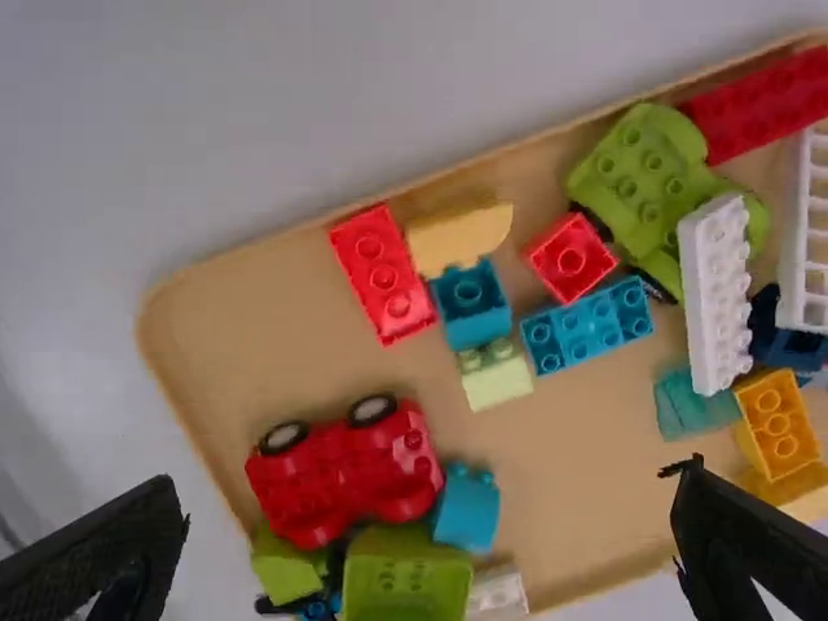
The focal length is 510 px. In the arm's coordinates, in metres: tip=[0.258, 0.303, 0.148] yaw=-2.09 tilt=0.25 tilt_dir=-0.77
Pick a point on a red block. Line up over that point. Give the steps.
Red block: pixel (371, 251)
Spot straight below the gripper: (405, 316)
Error right in the picture ≈ -0.015 m
Error up in the picture ≈ 0.033 m
Picture right, in the arm's axes = (cos(yaw), sin(yaw)) = (cos(-2.09), sin(-2.09)) = (-0.496, -0.868)
Picture up, in the arm's axes = (-sin(yaw), cos(yaw)) = (0.868, -0.496)
Move = error right × picture right + error up × picture up = -0.015 × (-0.496, -0.868) + 0.033 × (0.868, -0.496) = (0.036, -0.003) m
Target = tip + move = (0.258, 0.303) + (0.036, -0.003) = (0.294, 0.300) m
Distance to move = √(0.036² + (-0.003)²) = 0.036 m
Lined up to begin with (within 0.02 m)? 0.036 ≥ 0.02, so no
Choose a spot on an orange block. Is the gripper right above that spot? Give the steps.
Orange block: pixel (774, 432)
Spot straight below the gripper: (405, 316)
Error right in the picture ≈ 0.203 m
Error up in the picture ≈ -0.068 m
Picture right, in the arm's axes = (cos(yaw), sin(yaw)) = (cos(-2.09), sin(-2.09)) = (-0.496, -0.868)
Picture up, in the arm's axes = (-sin(yaw), cos(yaw)) = (0.868, -0.496)
Move = error right × picture right + error up × picture up = 0.203 × (-0.496, -0.868) + (-0.068) × (0.868, -0.496) = (-0.160, -0.142) m
Target = tip + move = (0.258, 0.303) + (-0.160, -0.142) = (0.098, 0.161) m
Distance to move = √((-0.160)² + (-0.142)²) = 0.214 m
Lined up (within 0.02 m)? 0.214 ≥ 0.02, so no
